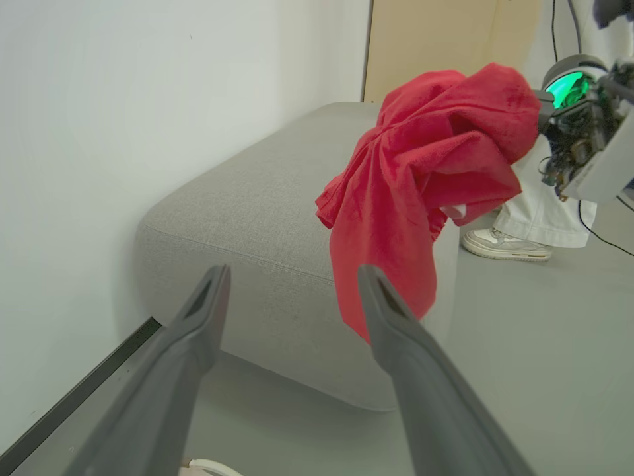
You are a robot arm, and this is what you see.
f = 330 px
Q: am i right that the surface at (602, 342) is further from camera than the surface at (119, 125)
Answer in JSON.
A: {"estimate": true}
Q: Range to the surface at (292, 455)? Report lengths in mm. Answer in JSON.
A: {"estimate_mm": 545}
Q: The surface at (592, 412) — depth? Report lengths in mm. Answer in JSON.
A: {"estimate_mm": 632}
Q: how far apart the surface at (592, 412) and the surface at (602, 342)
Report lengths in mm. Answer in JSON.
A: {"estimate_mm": 224}
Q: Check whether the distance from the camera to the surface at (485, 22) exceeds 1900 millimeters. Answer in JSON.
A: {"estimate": false}
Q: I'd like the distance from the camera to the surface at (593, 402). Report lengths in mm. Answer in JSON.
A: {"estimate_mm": 649}
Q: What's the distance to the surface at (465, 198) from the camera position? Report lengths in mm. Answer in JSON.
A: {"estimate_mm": 209}
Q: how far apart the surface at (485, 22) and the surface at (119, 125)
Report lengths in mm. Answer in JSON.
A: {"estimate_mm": 1511}
